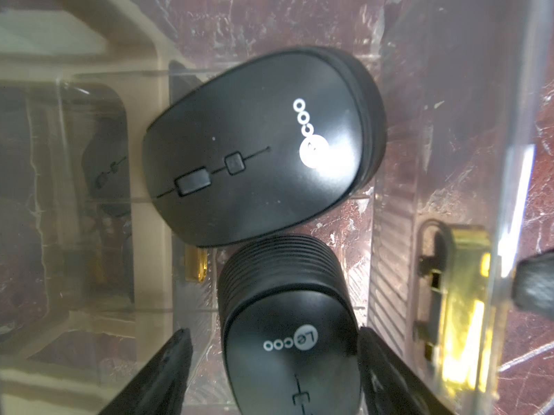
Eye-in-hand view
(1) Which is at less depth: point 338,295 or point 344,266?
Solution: Looking at point 338,295 and point 344,266, the camera sits closer to point 338,295.
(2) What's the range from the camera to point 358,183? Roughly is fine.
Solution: The camera is separated from point 358,183 by 9 cm.
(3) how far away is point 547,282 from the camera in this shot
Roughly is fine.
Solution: The distance between the lens and point 547,282 is 7 cm.
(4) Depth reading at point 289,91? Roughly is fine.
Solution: The distance between the lens and point 289,91 is 8 cm.
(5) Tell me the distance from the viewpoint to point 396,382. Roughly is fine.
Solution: The scene depth at point 396,382 is 7 cm.
